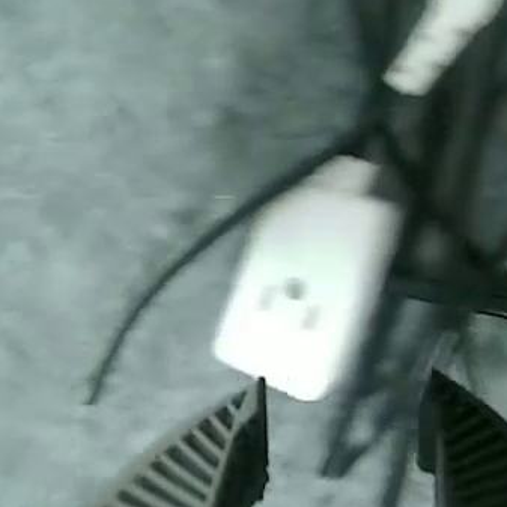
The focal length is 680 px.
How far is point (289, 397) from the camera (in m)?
0.19
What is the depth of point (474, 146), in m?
0.17
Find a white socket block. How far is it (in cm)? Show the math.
Pixel: (306, 301)
Opposite edges: (272, 382), (352, 158)
Size in the image = √((352 - 272)² + (382 - 158)²) = 238 px
True size ≈ 5.7 cm
Depth = focal length × true size / size in the image = 680 × 5.7 / 238 = 16.3 cm
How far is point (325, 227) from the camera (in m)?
0.15
